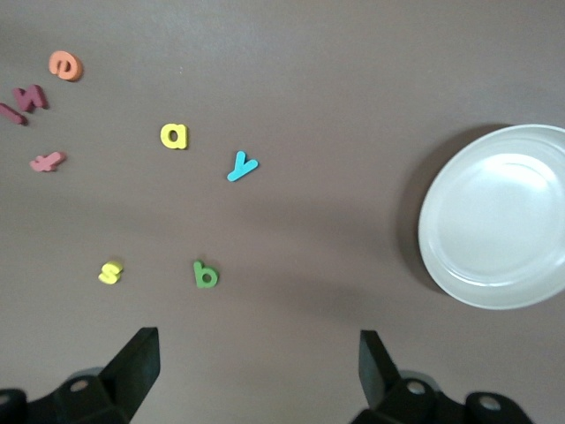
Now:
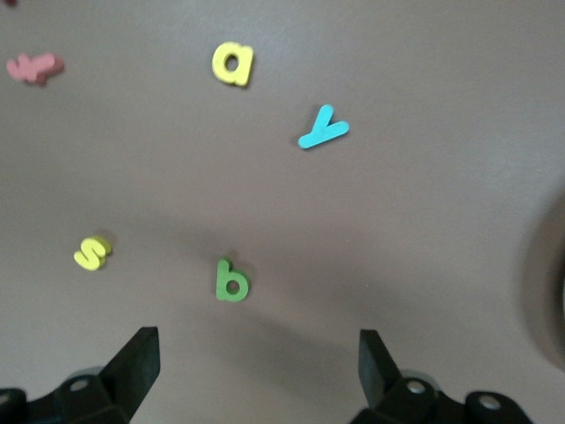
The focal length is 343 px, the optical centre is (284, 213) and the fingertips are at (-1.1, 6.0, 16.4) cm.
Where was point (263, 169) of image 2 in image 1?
[209, 198]
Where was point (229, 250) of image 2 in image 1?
[199, 254]
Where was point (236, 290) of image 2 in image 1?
[209, 279]
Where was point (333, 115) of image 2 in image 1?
[246, 156]
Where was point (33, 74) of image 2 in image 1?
[48, 166]
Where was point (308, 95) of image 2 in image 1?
[228, 147]
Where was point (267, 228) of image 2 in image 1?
[221, 235]
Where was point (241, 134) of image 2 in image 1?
[190, 179]
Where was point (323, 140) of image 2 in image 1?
[243, 173]
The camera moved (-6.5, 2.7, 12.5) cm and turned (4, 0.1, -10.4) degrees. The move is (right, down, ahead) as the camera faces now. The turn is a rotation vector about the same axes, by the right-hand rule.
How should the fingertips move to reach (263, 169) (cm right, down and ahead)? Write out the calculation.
Match in image 1: (209, 198)
Lens distortion: small
Corrected for the turn = (209, 198) rotated by (-4, -0.1, 10.4) degrees = (210, 208)
Disparity in x = 210 − 263 = -53 px
Pixels from centre = 210 − 284 = -74 px
Depth = (focal length × move right − pixels from centre × move ahead) ÷ disparity = (343 × (-6.5) − (-74) × 12.5) ÷ (-53) = (-2229.5 − (-925)) ÷ (-53) = -1304.5 ÷ (-53) = 24.6 cm
Right of the camera = (x − centre x) × depth ÷ focal length = (263 − 284) × 24.6 ÷ 343 = -1.5 cm
Down from the camera = (y − centre y) × depth ÷ focal length = (169 − 213) × 24.6 ÷ 343 = -3.2 cm
From the fingertips = (right, down, depth) − fingertips = (-1.5, -3.2, 24.6) − (-1.1, 6.0, 16.4) = (-0.4, -9.2, 8.2) cm
Would the fingertips close on that exact spot? no
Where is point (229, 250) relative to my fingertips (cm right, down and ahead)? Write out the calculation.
Match in image 1: (199, 254)
Lens distortion: small
Corrected for the turn = (199, 254) rotated by (-4, -0.1, 10.4) degrees = (189, 262)
Disparity in x = 189 − 229 = -40 px
Pixels from centre = 189 − 284 = -95 px
Depth = (focal length × move right − pixels from centre × move ahead) ÷ disparity = (343 × (-6.5) − (-95) × 12.5) ÷ (-40) = (-2229.5 − (-1187.5)) ÷ (-40) = -1042 ÷ (-40) = 26.1 cm
Right of the camera = (x − centre x) × depth ÷ focal length = (229 − 284) × 26.1 ÷ 343 = -4.2 cm
Down from the camera = (y − centre y) × depth ÷ focal length = (250 − 213) × 26.1 ÷ 343 = 2.8 cm
From the fingertips = (right, down, depth) − fingertips = (-4.2, 2.8, 26.1) − (-1.1, 6.0, 16.4) = (-3.1, -3.2, 9.7) cm
Would the fingertips close on that exact spot? no
